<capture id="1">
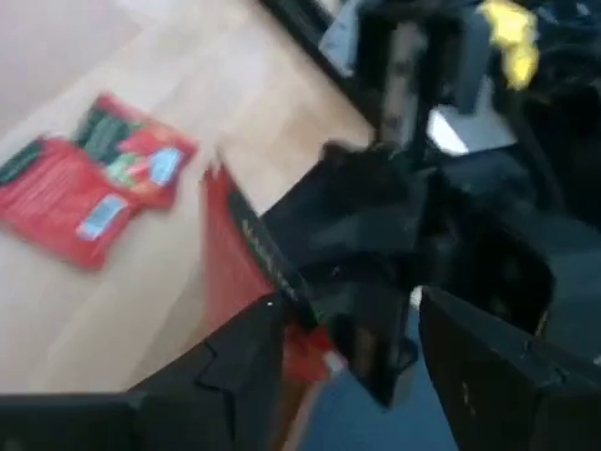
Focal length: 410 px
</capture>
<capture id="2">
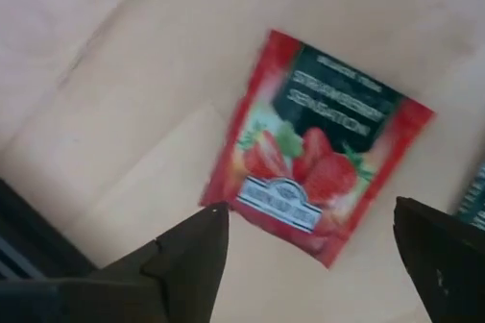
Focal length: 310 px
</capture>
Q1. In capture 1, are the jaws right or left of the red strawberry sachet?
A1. Right.

